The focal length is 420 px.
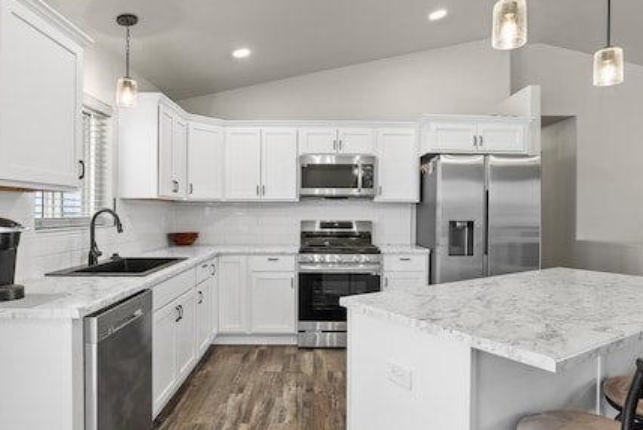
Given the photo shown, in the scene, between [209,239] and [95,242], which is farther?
[209,239]

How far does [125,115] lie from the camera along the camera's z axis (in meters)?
3.39

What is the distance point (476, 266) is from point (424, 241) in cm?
60

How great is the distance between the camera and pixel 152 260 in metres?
3.10

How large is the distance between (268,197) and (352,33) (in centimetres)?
178

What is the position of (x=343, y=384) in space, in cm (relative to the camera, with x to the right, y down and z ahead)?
(16, 128, 322)

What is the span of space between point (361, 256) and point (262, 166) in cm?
139

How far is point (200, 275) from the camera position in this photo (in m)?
3.46

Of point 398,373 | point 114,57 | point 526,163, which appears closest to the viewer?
point 398,373

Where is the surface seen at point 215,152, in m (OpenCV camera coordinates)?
(-1.09, -0.64, 4.33)

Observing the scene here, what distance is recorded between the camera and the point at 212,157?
430cm

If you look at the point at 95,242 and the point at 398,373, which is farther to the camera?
the point at 95,242

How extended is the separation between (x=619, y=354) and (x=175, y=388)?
252 centimetres

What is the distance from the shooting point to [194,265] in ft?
10.7

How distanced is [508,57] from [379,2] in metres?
2.25

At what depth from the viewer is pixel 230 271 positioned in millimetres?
4058

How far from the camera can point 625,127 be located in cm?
519

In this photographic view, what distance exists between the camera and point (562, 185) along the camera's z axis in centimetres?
554

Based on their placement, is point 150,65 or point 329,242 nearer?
point 150,65

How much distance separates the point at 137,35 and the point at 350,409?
9.42 feet

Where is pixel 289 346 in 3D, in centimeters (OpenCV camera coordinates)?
(-32, 127, 411)

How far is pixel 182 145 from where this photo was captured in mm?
3896

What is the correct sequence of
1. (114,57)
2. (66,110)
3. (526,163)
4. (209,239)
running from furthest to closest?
(209,239) > (526,163) > (114,57) > (66,110)
